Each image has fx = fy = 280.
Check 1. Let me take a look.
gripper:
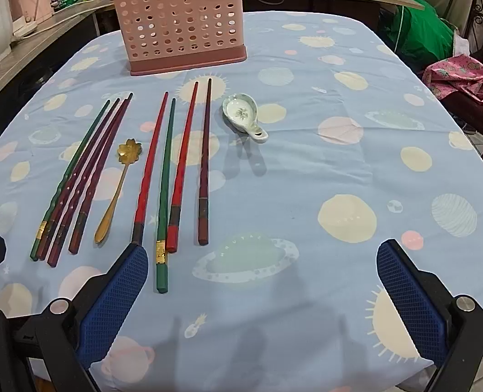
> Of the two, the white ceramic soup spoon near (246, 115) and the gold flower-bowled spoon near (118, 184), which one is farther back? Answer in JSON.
{"value": "white ceramic soup spoon"}
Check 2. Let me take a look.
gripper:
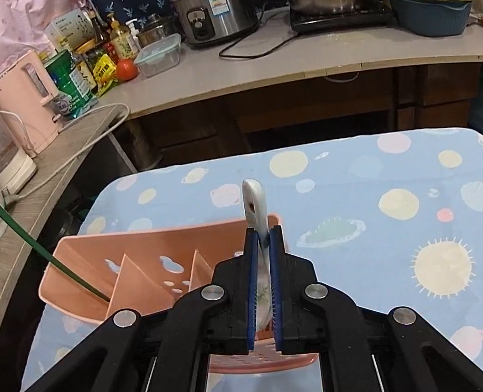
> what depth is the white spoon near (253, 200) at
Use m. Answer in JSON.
{"value_m": 0.110}
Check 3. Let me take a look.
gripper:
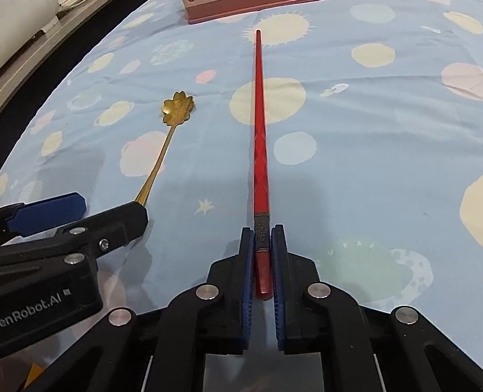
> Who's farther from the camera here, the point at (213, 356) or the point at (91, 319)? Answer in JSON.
{"value": "point at (91, 319)"}
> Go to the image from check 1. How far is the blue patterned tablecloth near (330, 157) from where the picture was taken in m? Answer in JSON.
{"value_m": 0.253}
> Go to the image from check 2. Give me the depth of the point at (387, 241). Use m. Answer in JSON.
{"value_m": 0.259}
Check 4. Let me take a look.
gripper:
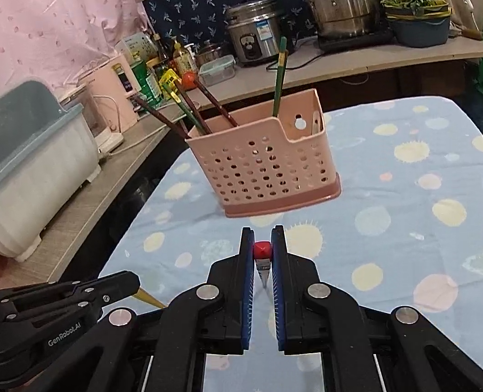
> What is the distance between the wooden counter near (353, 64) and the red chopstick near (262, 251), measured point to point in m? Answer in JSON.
{"value_m": 0.797}
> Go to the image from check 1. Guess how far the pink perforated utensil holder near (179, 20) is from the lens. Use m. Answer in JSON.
{"value_m": 0.328}
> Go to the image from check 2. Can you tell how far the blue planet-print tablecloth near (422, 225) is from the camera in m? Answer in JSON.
{"value_m": 0.254}
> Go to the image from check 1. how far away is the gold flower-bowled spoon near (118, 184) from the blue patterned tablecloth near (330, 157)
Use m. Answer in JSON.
{"value_m": 0.201}
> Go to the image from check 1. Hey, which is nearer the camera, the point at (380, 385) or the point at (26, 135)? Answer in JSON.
{"value": "point at (380, 385)"}
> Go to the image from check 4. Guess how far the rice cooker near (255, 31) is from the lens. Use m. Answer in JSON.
{"value_m": 0.941}
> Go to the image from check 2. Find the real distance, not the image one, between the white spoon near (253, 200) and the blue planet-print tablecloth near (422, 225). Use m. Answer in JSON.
{"value_m": 0.236}
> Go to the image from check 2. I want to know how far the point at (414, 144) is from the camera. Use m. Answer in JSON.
{"value_m": 0.328}
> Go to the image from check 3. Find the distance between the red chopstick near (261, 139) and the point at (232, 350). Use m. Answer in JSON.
{"value_m": 0.118}
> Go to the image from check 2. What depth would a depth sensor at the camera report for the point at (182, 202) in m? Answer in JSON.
{"value_m": 0.407}
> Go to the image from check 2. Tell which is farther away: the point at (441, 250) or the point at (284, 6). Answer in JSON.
{"value": "point at (284, 6)"}
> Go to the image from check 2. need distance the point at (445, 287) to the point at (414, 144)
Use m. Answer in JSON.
{"value_m": 0.208}
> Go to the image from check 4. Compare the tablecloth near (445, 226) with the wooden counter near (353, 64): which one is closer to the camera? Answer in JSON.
{"value": "tablecloth"}
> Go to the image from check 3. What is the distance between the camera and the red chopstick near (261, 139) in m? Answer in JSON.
{"value_m": 0.160}
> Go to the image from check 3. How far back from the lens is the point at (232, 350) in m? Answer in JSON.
{"value_m": 0.069}
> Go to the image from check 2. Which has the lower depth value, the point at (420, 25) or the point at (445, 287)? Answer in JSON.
{"value": "point at (445, 287)"}
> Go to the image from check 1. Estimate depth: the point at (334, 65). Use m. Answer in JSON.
{"value_m": 0.363}
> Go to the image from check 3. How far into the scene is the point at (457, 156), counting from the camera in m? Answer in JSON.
{"value_m": 0.119}
